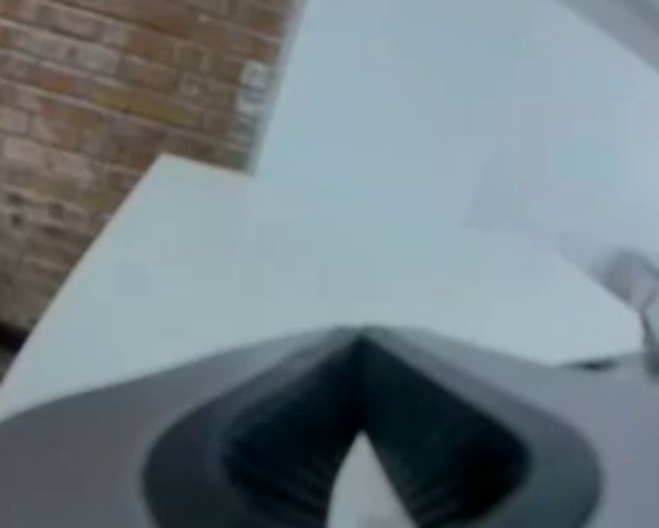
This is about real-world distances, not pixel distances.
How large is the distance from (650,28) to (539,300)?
0.966 meters

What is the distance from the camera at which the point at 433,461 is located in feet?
0.281

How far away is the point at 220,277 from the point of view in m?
0.360

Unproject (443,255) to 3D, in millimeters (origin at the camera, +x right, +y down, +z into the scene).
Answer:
(174, -9, 576)

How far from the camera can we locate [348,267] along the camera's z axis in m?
0.456

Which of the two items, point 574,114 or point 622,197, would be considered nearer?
point 574,114

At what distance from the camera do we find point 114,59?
60.4 centimetres

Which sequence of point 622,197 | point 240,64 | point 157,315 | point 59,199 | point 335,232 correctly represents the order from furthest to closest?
1. point 622,197
2. point 59,199
3. point 240,64
4. point 335,232
5. point 157,315

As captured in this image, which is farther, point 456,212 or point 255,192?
point 456,212

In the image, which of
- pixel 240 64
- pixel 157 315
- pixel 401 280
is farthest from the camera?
pixel 240 64

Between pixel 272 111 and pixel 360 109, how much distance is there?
0.141 meters

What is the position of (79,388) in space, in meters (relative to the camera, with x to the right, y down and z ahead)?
(-0.147, 0.082, 0.215)

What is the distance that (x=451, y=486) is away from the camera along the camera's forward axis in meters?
0.080

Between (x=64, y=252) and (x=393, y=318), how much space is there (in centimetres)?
79.7

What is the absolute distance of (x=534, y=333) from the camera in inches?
17.55

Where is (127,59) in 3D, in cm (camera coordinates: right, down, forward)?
(-40.1, -36.7, 60.9)

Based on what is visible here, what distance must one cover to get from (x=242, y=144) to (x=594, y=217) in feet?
3.540

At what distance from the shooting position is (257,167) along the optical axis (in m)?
0.587

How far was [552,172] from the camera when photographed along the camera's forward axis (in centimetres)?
92.8

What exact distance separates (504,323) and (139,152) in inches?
28.26

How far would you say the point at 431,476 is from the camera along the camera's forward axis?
0.087m

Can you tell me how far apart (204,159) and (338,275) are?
46.7 cm
